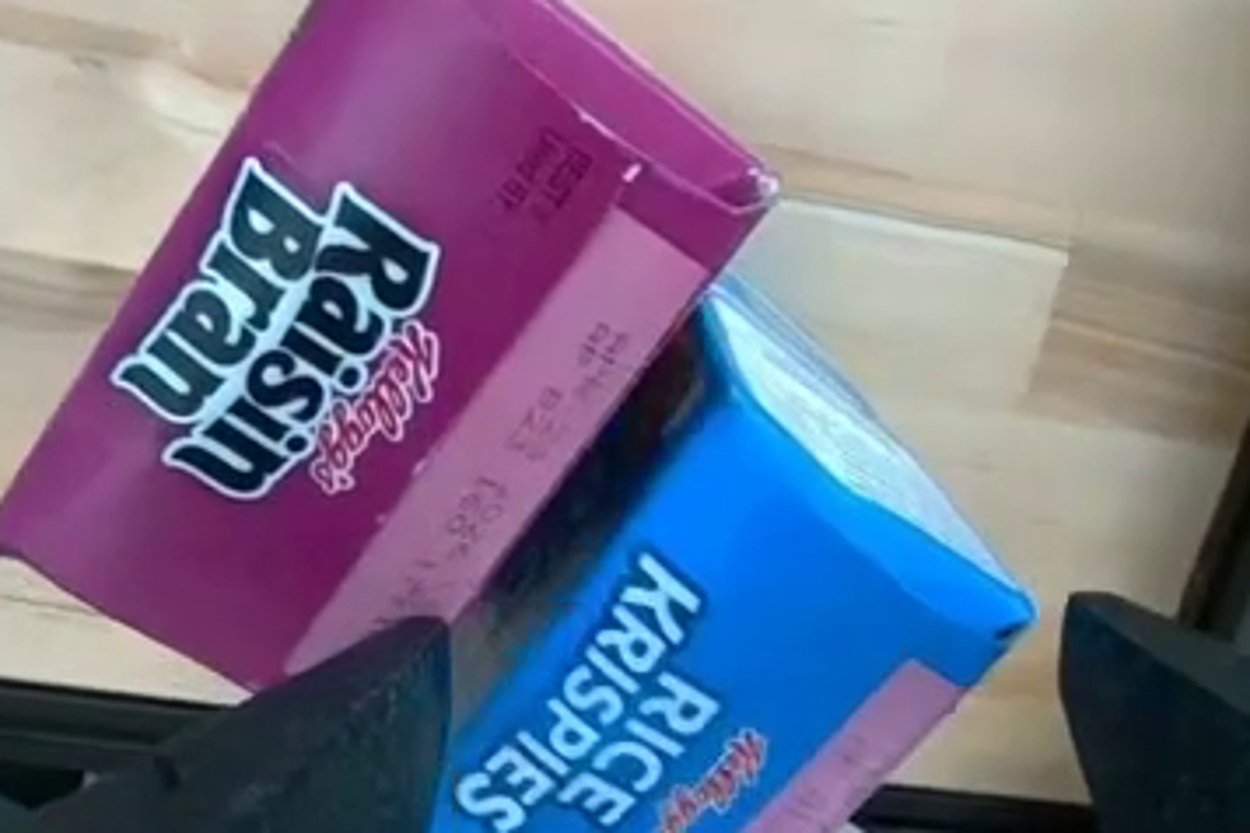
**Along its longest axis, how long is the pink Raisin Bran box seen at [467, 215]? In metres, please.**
0.070 metres

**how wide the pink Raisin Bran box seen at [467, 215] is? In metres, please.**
0.041 metres

